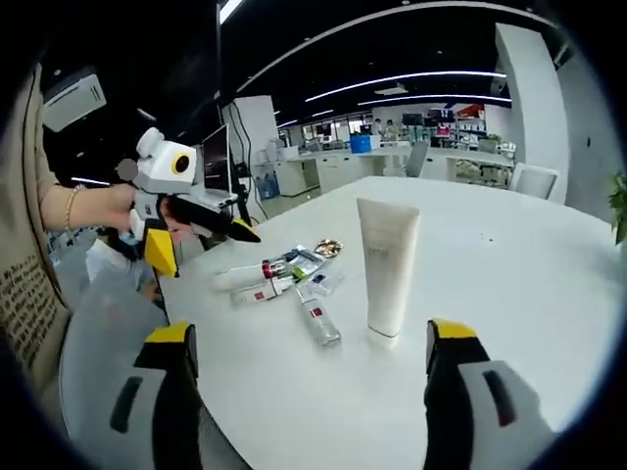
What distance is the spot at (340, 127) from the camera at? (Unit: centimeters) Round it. That's 518 cm.
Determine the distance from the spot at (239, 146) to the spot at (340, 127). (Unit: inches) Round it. I get 111 in.
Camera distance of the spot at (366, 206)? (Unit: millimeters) That's 178 mm.
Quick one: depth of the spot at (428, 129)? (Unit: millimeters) 3970 mm.
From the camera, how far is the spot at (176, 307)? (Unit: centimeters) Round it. Around 36 cm.
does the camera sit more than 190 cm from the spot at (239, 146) Yep.
